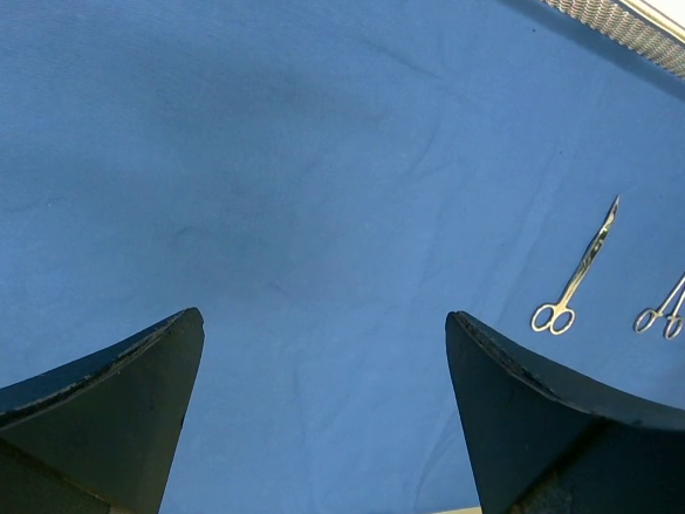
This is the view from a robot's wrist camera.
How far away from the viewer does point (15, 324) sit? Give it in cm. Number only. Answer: 24.5
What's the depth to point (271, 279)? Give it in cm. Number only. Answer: 29.4
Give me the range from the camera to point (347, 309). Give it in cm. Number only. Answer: 32.7
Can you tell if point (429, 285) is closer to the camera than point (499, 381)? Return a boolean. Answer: false
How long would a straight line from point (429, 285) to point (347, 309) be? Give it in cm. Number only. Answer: 6.7
